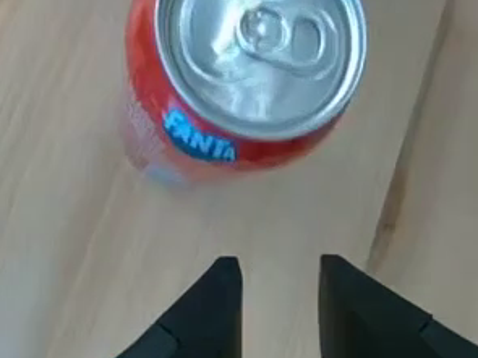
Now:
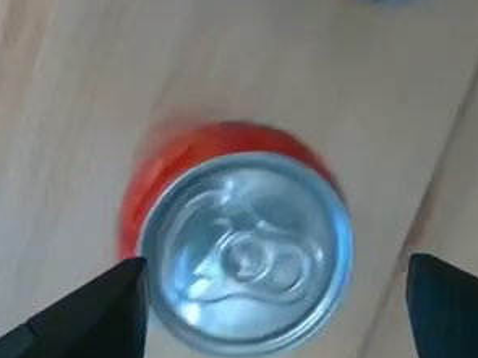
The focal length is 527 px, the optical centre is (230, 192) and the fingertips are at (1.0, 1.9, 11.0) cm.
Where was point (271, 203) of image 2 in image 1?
out of view
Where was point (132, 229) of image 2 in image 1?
[145, 4]
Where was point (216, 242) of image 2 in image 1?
[231, 12]
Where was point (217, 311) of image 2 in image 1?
[242, 91]
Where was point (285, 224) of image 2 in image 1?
out of view
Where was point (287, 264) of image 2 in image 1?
[306, 31]
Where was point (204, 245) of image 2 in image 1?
[220, 14]
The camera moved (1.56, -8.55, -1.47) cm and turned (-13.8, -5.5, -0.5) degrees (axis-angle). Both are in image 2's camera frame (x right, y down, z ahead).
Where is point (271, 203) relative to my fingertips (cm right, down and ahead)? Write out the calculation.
Match in image 1: out of view, so can't triangulate
Estimated depth ~ 12.7 cm
Right of the camera = (x - centre x) * depth / focal length = (271 - 230) * 12.7 / 527 = 1.0 cm
Down from the camera = (y - centre y) * depth / focal length = (203 - 192) * 12.7 / 527 = 0.3 cm
From the fingertips = (right, down, depth) - fingertips = (1.0, 0.3, 12.7) - (1.0, 1.9, 11.0) = (0.0, -1.6, 1.7) cm
Would the fingertips close on that exact spot? no
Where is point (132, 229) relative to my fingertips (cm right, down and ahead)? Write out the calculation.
Match in image 1: (145, 4)
Lens distortion: small
Corrected for the turn = (145, 4) rotated by (13.8, 5.5, 0.5) degrees = (191, -153)
Shift in y = -153 - 229 = -382 px
Pixels from centre = -153 - 192 = -345 px
Depth = (focal length * move down - pixels from centre * move ahead) / shift = (527 * (-8.55) - (-345) * (-1.47)) / (-382) = (-4505.85 - 507.15) / (-382) = -5013 / (-382) = 13.1 cm
Right of the camera = (x - centre x) * depth / focal length = (132 - 230) * 13.1 / 527 = -2.4 cm
Down from the camera = (y - centre y) * depth / focal length = (229 - 192) * 13.1 / 527 = 0.9 cm
From the fingertips = (right, down, depth) - fingertips = (-2.4, 0.9, 13.1) - (1.0, 1.9, 11.0) = (-3.4, -1.0, 2.1) cm
Would the fingertips close on that exact spot? no
